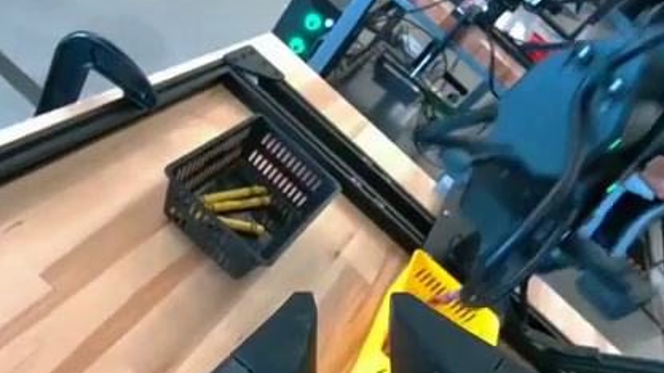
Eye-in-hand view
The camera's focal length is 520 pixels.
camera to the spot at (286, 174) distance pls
20.9 inches
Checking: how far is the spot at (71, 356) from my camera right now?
12.5 inches
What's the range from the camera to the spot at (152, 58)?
79.6 inches
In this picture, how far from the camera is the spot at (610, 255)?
14.3 inches
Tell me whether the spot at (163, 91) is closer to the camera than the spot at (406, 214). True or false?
true
